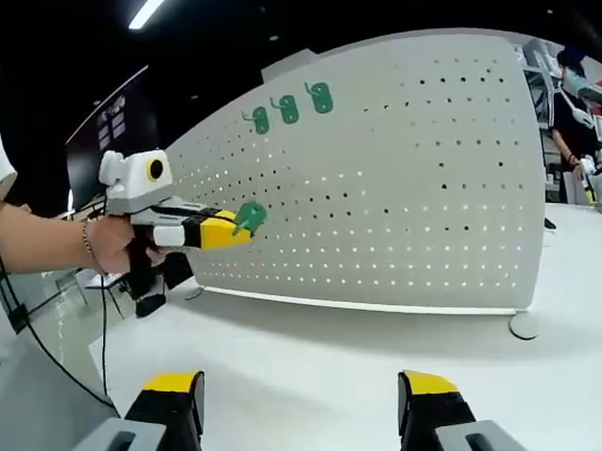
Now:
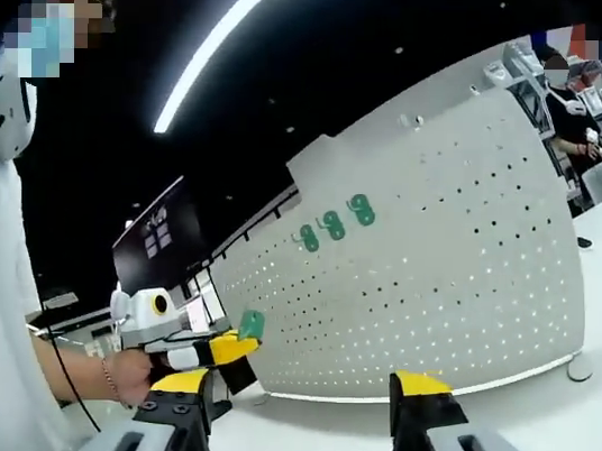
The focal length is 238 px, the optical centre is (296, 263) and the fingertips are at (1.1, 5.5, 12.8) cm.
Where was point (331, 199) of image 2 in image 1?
[292, 84]
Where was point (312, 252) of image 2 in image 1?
[261, 135]
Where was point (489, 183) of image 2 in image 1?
[462, 105]
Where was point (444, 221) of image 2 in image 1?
[405, 126]
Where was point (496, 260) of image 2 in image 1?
[454, 181]
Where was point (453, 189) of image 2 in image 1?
[422, 99]
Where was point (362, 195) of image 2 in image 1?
[324, 84]
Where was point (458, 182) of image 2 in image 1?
[429, 94]
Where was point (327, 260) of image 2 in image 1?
[275, 147]
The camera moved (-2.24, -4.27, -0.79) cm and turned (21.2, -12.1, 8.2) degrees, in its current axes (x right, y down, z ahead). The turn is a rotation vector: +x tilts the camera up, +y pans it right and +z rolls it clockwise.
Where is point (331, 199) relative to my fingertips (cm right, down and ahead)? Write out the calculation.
In image 1: (292, 84)
Lens distortion: too large to triangulate
Depth ≈ 33.9 cm
Right of the camera ≈ 5.1 cm
Down from the camera ≈ -9.4 cm
Offset = (right, down, depth) - fingertips = (5.1, -9.4, 33.9) - (1.1, 5.5, 12.8) = (4.0, -14.9, 21.1) cm
Is that point where the fingertips would close? no
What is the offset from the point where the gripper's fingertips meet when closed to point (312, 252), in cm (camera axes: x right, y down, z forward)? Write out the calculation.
In image 1: (261, 135)
Lens distortion: too large to triangulate
Depth ≈ 38.3 cm
Right of the camera ≈ 2.6 cm
Down from the camera ≈ -1.6 cm
Offset = (right, down, depth) - fingertips = (2.6, -1.6, 38.3) - (1.1, 5.5, 12.8) = (1.5, -7.1, 25.5) cm
Is that point where the fingertips would close? no
